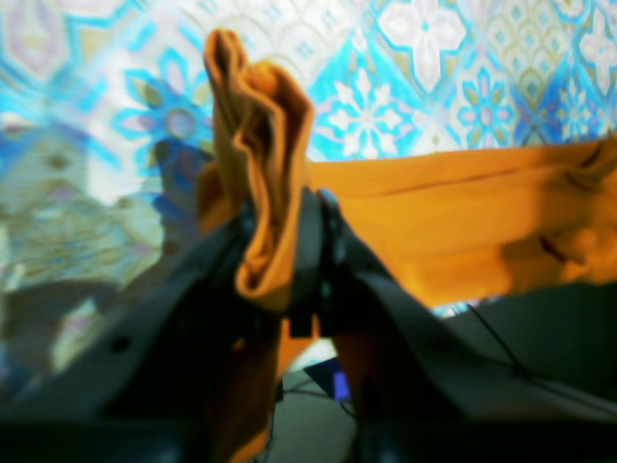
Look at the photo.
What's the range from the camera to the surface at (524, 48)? Roughly 31.6 centimeters from the viewpoint.
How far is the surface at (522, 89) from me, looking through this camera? That's 31.6 centimeters.
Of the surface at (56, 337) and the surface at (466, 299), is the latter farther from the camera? Yes
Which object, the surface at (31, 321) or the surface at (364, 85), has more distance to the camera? The surface at (364, 85) is more distant.
